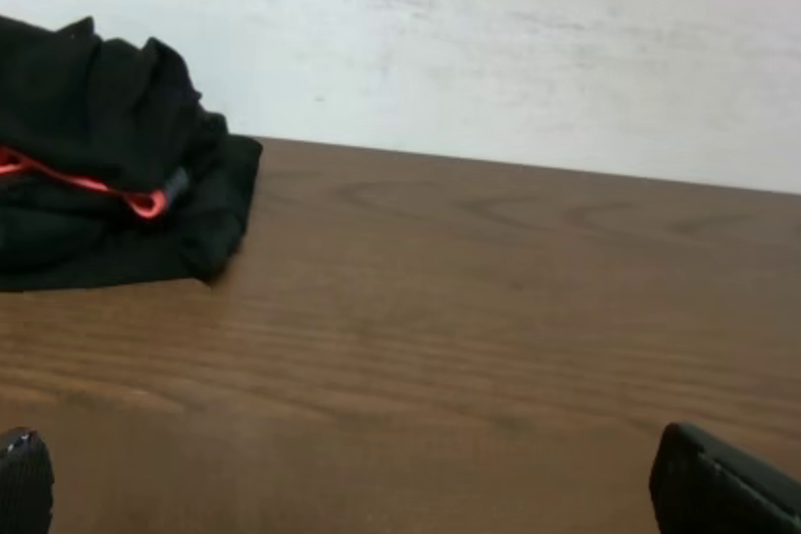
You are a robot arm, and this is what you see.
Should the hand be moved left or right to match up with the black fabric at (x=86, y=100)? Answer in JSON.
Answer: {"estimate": "left"}
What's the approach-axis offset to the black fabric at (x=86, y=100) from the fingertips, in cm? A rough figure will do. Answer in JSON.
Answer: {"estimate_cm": 30}
